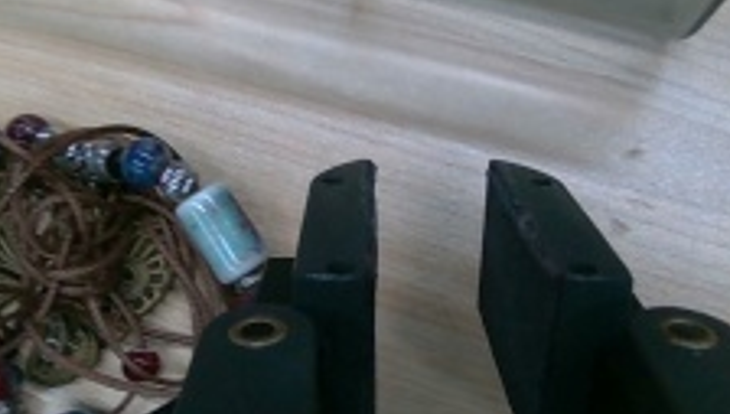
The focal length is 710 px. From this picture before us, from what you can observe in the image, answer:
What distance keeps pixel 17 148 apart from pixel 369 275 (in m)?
0.074

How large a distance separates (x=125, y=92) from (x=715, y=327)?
0.107 metres

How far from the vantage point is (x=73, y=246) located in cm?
11.2

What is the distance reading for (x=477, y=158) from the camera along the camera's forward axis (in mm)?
125

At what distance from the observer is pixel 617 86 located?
12.7cm

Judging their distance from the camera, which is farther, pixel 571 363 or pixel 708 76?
pixel 708 76

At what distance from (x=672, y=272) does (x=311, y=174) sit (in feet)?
0.209

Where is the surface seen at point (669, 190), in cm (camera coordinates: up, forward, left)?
(0.3, 12.1, -5.2)

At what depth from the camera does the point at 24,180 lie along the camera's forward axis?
0.115 m

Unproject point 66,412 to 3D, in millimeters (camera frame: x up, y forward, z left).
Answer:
(-33, 113, 47)

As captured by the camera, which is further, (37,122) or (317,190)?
(37,122)

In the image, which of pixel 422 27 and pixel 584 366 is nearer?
pixel 584 366

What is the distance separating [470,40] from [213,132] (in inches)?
1.98

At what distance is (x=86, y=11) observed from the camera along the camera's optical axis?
0.453ft

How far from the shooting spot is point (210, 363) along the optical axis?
6.6cm

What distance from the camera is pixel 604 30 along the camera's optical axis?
130mm

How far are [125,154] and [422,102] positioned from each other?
0.171 ft

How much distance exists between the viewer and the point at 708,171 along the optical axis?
12.2 centimetres

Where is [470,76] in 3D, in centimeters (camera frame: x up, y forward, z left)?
(2.4, 12.9, -1.9)

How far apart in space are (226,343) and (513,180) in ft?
0.144

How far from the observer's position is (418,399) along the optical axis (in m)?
0.115
